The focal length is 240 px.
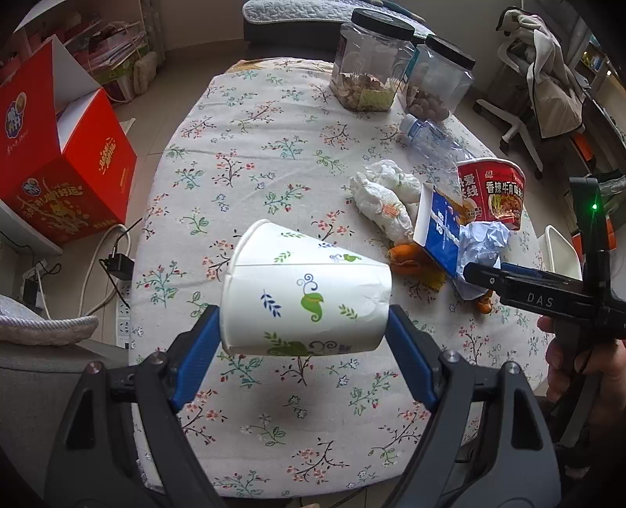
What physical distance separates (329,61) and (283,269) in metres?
0.64

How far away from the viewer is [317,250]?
0.12 metres

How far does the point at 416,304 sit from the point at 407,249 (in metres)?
0.06

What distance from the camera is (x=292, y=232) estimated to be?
13.6 cm

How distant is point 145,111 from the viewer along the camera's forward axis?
2.253 ft

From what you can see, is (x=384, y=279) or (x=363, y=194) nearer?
(x=384, y=279)

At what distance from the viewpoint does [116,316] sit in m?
0.40

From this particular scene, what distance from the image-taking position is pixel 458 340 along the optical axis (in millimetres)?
208

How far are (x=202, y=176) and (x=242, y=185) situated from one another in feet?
0.17

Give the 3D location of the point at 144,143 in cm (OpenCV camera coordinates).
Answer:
(-52.3, -33.9, 61.5)

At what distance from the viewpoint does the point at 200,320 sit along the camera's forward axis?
0.10 metres

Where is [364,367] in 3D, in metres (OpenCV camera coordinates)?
(0.055, 0.110, 0.193)

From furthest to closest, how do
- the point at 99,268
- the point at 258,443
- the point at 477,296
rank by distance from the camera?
1. the point at 99,268
2. the point at 477,296
3. the point at 258,443

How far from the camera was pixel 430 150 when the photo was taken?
32.3 centimetres

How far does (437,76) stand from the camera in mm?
268

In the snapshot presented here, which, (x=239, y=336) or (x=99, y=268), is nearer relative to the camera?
(x=239, y=336)

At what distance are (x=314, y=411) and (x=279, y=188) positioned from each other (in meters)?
0.23
